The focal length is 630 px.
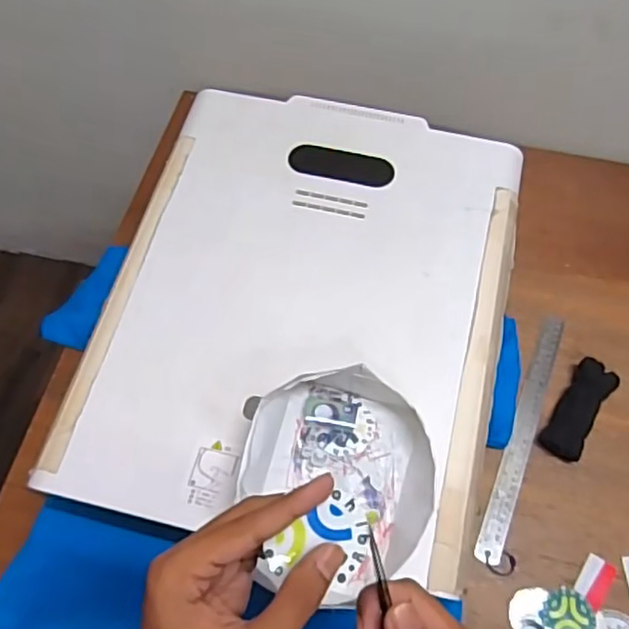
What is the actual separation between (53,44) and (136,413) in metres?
1.39

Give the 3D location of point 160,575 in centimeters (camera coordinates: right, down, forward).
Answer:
(-7.5, 12.8, 30.9)

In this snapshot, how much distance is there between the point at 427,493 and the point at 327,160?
396 millimetres

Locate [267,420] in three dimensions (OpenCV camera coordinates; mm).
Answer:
(-41, 94, 561)

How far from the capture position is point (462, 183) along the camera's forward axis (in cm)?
70.8

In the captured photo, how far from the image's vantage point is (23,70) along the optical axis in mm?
1634

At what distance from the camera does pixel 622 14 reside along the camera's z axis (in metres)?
0.95

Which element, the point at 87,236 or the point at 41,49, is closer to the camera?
the point at 41,49

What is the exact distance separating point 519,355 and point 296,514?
55.5cm

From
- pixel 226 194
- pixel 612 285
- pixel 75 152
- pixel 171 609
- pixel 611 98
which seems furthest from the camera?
pixel 75 152

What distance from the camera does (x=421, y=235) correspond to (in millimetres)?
683

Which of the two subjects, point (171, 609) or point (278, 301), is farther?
point (278, 301)

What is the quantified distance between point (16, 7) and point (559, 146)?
4.326 feet

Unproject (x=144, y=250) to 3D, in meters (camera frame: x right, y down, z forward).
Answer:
(-0.186, -0.070, 0.691)

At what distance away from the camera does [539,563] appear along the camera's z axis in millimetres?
695

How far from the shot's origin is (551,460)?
0.75 m

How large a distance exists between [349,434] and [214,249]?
0.25 metres

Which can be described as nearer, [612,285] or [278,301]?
[278,301]

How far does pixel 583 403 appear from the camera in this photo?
0.76 metres

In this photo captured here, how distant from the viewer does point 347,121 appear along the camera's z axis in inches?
29.96

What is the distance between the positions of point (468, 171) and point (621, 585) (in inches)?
19.15

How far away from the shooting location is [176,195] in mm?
718

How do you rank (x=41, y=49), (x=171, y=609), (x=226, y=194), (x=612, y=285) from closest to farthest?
(x=171, y=609) < (x=226, y=194) < (x=612, y=285) < (x=41, y=49)
